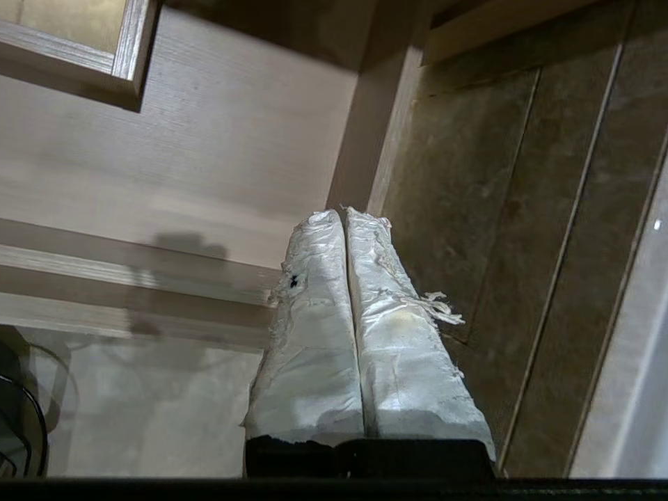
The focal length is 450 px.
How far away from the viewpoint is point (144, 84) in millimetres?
464

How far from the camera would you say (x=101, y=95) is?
0.450 metres

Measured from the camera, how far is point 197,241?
1.702ft

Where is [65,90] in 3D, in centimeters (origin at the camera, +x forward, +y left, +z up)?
(43.6, 27.4, 16.3)

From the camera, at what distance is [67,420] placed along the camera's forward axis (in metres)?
0.758

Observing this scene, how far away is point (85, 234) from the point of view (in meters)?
0.469

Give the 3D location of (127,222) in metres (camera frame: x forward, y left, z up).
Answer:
(0.485, 0.230, 0.032)

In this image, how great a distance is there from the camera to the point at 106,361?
76.3 centimetres

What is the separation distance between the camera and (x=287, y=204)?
0.552 metres

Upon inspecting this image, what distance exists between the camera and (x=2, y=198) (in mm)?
433

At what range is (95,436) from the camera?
0.780 meters
